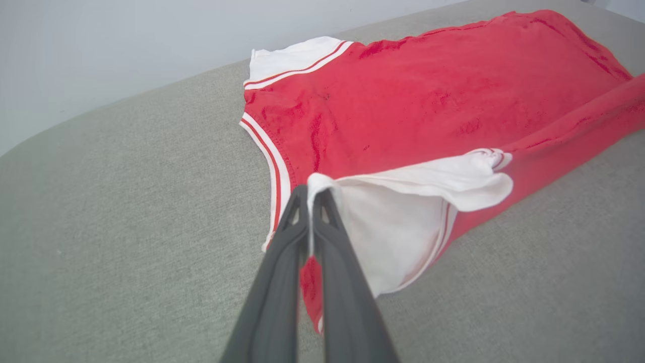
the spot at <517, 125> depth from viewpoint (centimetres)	24
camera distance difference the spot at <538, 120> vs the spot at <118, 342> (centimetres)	8
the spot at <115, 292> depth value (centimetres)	18
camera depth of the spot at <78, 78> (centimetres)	48
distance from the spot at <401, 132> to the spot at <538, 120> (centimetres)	14
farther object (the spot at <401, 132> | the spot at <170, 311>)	spot at <401, 132>
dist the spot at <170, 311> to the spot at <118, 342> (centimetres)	4
